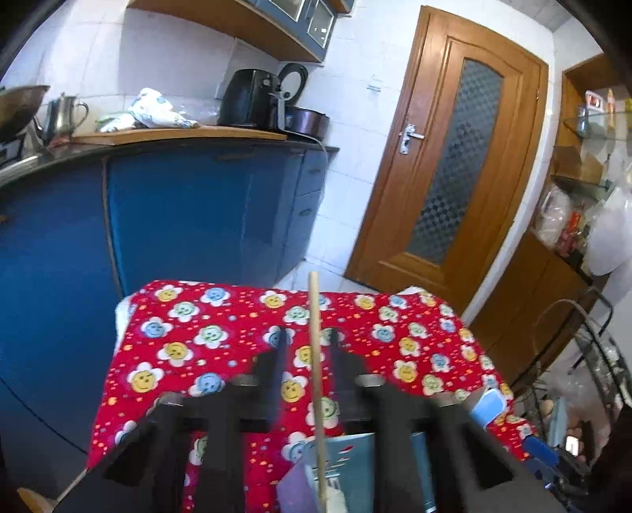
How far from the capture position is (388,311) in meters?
0.40

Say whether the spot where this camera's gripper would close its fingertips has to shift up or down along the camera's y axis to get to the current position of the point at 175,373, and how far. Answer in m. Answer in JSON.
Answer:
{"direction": "down", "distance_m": 0.076}

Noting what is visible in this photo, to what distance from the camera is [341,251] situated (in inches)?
61.77

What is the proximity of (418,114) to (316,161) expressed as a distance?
0.63 metres

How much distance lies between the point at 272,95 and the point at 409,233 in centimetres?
102.9

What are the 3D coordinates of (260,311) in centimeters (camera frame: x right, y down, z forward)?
(-7.2, 5.9, 33.8)

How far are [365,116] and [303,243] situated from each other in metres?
0.87

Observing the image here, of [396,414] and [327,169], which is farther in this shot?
[327,169]

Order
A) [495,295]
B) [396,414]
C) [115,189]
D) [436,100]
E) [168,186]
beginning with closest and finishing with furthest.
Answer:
1. [396,414]
2. [115,189]
3. [168,186]
4. [436,100]
5. [495,295]

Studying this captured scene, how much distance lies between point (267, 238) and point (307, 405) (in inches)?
33.92

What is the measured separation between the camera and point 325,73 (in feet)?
3.62

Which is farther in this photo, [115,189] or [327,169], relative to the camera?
[327,169]

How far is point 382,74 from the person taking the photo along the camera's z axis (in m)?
1.00

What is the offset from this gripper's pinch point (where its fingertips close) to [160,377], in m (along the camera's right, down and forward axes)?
(-0.158, 0.078, 0.074)

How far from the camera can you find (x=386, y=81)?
1.01 m

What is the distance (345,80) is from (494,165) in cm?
97.6

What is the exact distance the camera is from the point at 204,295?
33.2 cm

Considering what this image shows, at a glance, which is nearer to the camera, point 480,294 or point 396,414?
point 396,414

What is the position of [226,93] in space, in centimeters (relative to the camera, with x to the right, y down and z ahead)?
(-36.4, -76.6, 80.8)

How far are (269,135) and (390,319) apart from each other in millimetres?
616

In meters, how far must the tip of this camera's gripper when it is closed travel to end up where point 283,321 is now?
0.21

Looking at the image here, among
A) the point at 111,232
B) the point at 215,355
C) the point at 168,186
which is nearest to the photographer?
the point at 215,355

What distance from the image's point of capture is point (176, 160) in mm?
425

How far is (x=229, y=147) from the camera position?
0.56m

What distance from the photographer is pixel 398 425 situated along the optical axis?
5.6 cm

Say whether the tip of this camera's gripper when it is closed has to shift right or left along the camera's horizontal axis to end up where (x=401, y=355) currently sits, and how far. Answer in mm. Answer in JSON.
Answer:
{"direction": "right", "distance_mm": 131}

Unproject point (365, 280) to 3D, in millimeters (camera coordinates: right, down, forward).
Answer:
(354, 65, 1547)
